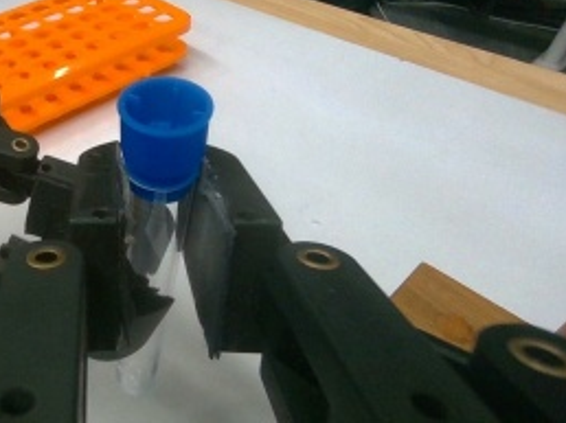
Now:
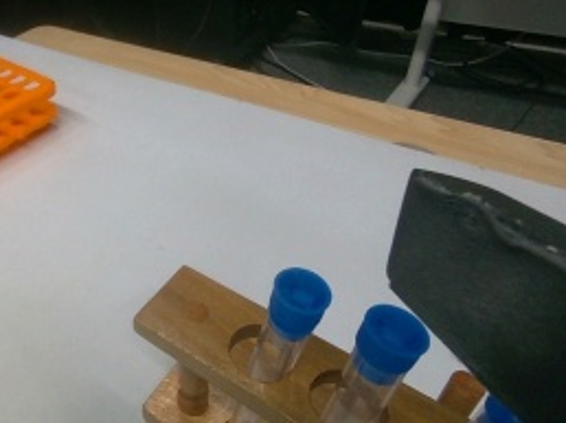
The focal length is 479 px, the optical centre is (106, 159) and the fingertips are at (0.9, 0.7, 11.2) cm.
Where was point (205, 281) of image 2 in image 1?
[459, 289]
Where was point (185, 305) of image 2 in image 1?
[438, 317]
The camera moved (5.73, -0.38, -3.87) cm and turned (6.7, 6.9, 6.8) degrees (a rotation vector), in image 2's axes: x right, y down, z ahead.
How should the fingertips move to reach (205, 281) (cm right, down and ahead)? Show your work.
In image 1: (459, 289)
Lens distortion: small
With the camera's turn undone = (459, 289) rotated by (-6.7, -6.9, -6.8) degrees = (402, 300)
Shift in x = 402 - 205 = 197 px
Pixels from centre = 402 - 106 = 296 px
Depth = (focal length * move right - pixels from centre * move ahead) / shift = (479 * 5.73 - 296 * (-3.87)) / 197 = (2744.67 - (-1145.52)) / 197 = 3890.19 / 197 = 19.7 cm
Right of the camera = (x - centre x) * depth / focal length = (205 - 106) * 19.7 / 479 = 4.1 cm
Down from the camera = (y - centre y) * depth / focal length = (281 - 159) * 19.7 / 479 = 5.0 cm
Offset = (right, down, depth) - fingertips = (4.1, 5.0, 19.7) - (0.9, 0.7, 11.2) = (3.2, 4.3, 8.5) cm
Would closing now pinch that exact spot? no
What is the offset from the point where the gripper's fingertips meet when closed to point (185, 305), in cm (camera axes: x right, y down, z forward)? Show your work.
In image 1: (438, 317)
Lens distortion: small
With the camera's turn undone = (438, 317) rotated by (-6.7, -6.9, -6.8) degrees = (388, 331)
Shift in x = 388 - 185 = 203 px
Pixels from centre = 388 - 106 = 282 px
Depth = (focal length * move right - pixels from centre * move ahead) / shift = (479 * 5.73 - 282 * (-3.87)) / 203 = (2744.67 - (-1091.34)) / 203 = 3836.01 / 203 = 18.9 cm
Right of the camera = (x - centre x) * depth / focal length = (185 - 106) * 18.9 / 479 = 3.1 cm
Down from the camera = (y - centre y) * depth / focal length = (305 - 159) * 18.9 / 479 = 5.8 cm
Offset = (right, down, depth) - fingertips = (3.1, 5.8, 18.9) - (0.9, 0.7, 11.2) = (2.2, 5.1, 7.7) cm
Would closing now pinch that exact spot? no
